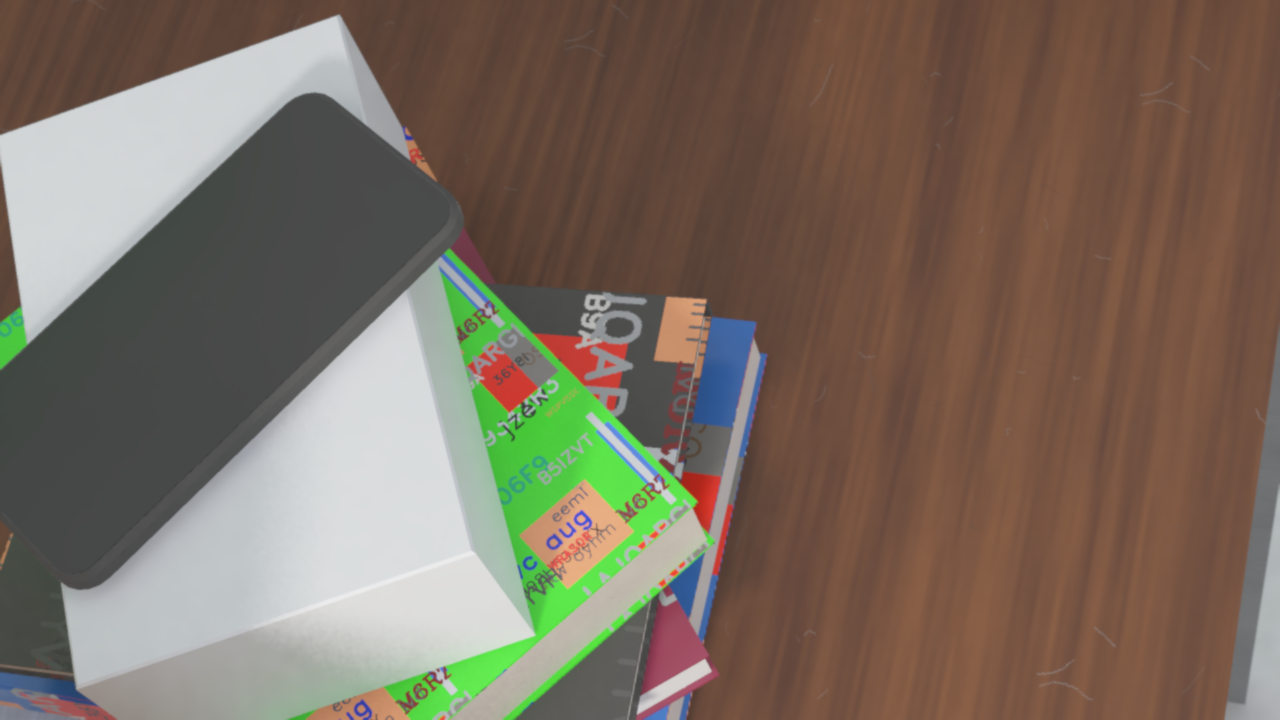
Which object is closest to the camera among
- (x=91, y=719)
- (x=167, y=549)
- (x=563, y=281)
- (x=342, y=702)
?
(x=167, y=549)

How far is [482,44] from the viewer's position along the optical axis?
79.4cm

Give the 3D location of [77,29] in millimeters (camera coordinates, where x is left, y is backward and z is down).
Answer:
(223, -838, -131)

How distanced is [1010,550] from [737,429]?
0.095m

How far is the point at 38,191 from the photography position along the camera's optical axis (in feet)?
2.010

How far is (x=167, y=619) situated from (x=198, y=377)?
65mm

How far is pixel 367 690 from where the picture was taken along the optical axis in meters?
0.588

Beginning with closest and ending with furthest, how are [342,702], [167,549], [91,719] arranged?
[167,549], [342,702], [91,719]

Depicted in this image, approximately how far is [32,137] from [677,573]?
22.9 cm

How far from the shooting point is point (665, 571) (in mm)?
617

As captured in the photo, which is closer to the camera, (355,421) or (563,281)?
(355,421)

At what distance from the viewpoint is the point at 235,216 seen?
58.4 cm

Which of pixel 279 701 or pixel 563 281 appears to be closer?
pixel 279 701

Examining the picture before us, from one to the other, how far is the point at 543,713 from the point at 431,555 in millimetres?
95

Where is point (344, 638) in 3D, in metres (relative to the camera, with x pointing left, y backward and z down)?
(0.078, -0.555, 0.073)

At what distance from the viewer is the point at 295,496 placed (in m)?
0.550

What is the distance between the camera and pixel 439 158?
0.774m

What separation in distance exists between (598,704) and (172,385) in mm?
152

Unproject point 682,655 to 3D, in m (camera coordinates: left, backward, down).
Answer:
(-0.012, -0.620, 0.087)

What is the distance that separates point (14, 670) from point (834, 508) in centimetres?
26.4

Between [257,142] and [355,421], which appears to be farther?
[257,142]

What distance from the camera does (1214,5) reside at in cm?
73.6

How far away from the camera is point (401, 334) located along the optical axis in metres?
0.566
